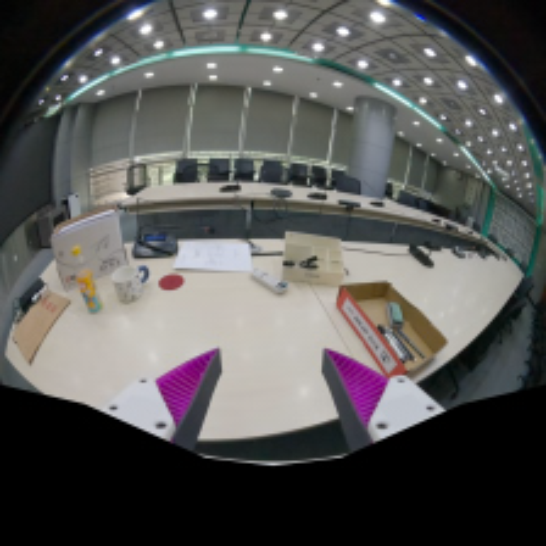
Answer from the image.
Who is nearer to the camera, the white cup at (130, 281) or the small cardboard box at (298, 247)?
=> white cup
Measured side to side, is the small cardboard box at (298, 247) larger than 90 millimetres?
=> Yep.
